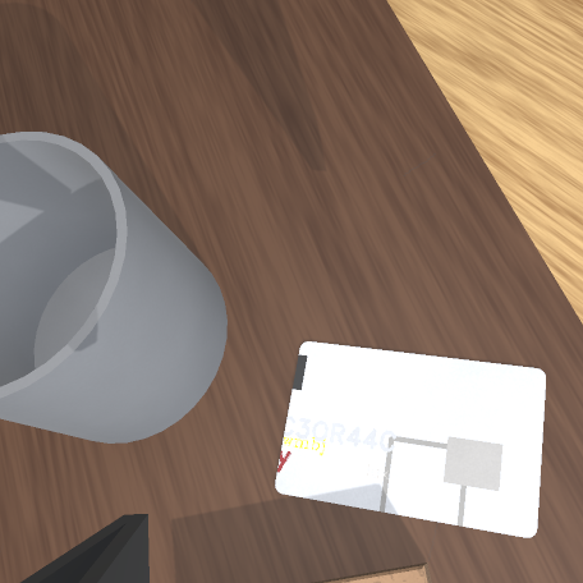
hmm, the mug... left of my hand or right?

Left.

Horizontal and vertical move so the jaws point at pixel x=229, y=572 (inches)? Roughly is fine.

Left 2 inches, down 2 inches.

How far ahead along the tool axis is the mug from the TCP (inches)? Roughly is fine.

6 inches.

